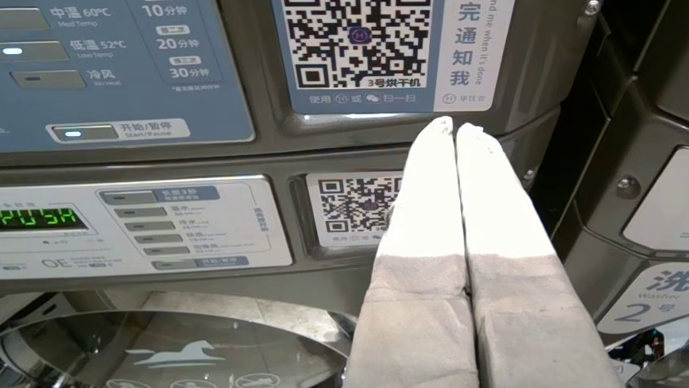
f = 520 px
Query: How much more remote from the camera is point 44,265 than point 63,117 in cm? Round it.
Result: 12
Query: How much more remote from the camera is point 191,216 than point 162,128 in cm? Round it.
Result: 6
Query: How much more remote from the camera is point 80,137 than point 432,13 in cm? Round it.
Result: 5
